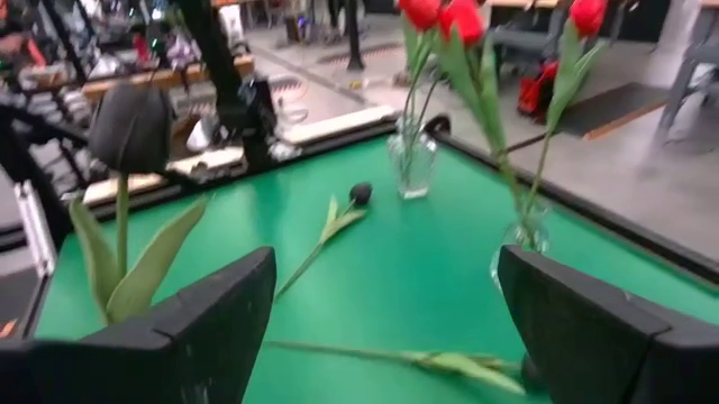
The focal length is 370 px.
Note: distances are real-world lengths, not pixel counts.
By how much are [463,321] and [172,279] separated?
41.1 centimetres

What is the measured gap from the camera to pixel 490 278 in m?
0.469

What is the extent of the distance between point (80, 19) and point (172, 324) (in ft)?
10.253

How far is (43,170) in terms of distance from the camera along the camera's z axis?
60.6 centimetres

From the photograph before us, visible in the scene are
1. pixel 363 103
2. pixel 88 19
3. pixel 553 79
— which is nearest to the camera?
pixel 88 19

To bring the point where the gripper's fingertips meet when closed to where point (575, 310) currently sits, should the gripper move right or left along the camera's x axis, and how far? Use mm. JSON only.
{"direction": "right", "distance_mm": 35}

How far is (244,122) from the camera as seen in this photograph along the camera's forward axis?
68.6 centimetres

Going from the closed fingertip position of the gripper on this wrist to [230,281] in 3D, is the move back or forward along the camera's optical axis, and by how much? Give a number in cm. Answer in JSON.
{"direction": "back", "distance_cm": 3.1}

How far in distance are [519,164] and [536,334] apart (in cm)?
265.2

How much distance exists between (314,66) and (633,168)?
12.679ft

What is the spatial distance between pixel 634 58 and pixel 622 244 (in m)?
4.912

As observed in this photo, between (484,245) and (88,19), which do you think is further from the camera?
(88,19)

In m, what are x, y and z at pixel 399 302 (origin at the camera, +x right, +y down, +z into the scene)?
(0.051, 0.125, 0.453)

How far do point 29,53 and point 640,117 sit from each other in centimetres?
408.0

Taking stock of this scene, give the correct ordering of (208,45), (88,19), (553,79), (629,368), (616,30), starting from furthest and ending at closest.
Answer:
(616,30)
(553,79)
(88,19)
(208,45)
(629,368)

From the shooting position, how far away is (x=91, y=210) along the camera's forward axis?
2.241 feet

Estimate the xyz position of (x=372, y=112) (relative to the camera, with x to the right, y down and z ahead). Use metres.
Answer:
(0.037, -0.235, 0.970)

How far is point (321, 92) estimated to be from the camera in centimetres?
396.9

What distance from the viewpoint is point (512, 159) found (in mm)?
2583

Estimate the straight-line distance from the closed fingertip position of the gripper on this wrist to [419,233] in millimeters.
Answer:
463

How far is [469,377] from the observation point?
362 millimetres

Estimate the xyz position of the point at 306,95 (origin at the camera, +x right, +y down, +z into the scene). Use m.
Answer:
(-0.563, -1.139, 3.943)

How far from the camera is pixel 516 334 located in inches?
15.63

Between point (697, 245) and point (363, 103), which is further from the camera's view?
point (363, 103)

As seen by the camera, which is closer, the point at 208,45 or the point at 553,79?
the point at 208,45

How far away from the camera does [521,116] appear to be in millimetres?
3213

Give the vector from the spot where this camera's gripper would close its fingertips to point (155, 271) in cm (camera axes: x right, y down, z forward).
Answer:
(-11.5, 1.7, 7.8)
